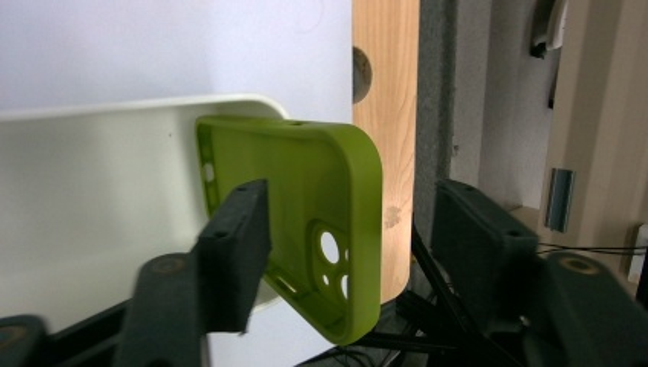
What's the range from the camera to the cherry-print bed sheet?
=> No cherry-print bed sheet in view, so I can't say.
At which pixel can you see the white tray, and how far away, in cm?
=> (92, 199), 18.8 cm
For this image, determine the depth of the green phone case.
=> 12.4 cm from the camera.
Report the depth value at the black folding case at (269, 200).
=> I can't find the black folding case in this picture.
